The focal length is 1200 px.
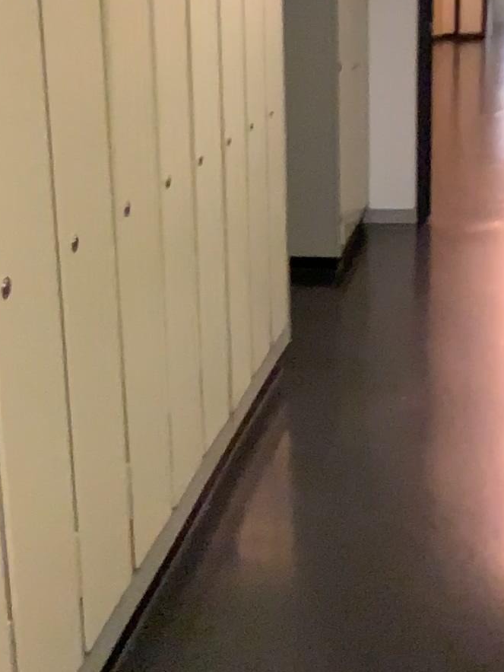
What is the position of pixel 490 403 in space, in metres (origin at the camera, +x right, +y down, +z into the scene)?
(0.78, 0.22, 3.97)

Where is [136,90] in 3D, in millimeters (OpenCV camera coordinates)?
(-234, -499, 2420)

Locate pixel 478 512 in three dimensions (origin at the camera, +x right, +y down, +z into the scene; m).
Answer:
(0.61, 0.47, 3.25)

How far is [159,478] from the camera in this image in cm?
279

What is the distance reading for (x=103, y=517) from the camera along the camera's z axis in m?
2.37

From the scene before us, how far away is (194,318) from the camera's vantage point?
3008mm

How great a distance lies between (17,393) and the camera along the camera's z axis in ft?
6.19

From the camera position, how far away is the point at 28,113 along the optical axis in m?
1.90

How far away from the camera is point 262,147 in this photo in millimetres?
3713

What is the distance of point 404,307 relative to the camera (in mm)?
4951

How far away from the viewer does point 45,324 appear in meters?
1.98

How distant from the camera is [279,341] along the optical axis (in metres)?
4.19
